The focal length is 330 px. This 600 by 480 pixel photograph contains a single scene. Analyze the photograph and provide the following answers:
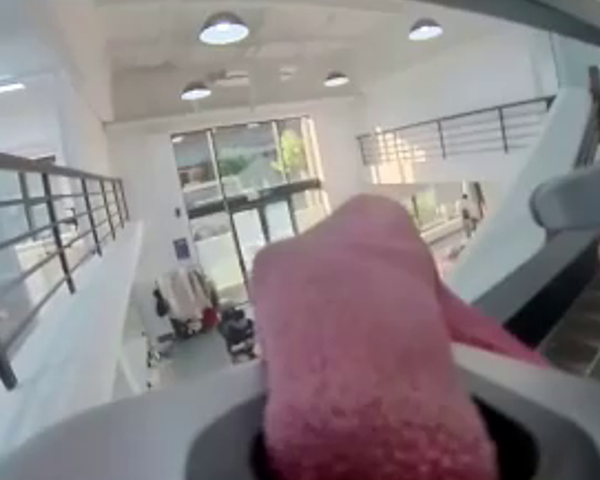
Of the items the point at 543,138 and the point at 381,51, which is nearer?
the point at 543,138

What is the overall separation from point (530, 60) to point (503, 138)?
4.599 feet

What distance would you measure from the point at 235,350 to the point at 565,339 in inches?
168.99

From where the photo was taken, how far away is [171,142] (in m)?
6.666

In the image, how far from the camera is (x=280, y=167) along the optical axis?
7.215 metres

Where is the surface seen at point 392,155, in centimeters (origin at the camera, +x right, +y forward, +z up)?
(192.7, 663.0, 175.6)

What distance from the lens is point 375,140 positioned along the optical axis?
689.4cm

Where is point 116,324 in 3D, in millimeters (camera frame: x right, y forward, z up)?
(-1295, 2325, -612)

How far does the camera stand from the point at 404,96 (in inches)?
241.77

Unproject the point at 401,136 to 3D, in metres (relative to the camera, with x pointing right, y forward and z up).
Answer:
(2.057, 6.362, 2.126)

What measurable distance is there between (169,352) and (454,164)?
6.550 m

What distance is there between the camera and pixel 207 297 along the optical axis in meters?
7.131

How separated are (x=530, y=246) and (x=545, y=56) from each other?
3688mm

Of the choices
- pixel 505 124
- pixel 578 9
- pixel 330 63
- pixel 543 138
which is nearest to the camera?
pixel 578 9

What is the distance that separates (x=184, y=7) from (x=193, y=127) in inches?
113.38

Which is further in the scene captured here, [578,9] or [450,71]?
[450,71]

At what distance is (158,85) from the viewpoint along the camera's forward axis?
603.4 centimetres

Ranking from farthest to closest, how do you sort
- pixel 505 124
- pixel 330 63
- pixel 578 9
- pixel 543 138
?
pixel 330 63, pixel 505 124, pixel 543 138, pixel 578 9

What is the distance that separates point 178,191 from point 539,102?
6917mm

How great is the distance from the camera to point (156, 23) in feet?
13.886

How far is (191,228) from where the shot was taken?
7.037 meters

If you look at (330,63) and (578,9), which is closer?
(578,9)

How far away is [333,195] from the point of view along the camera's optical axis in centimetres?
720.3
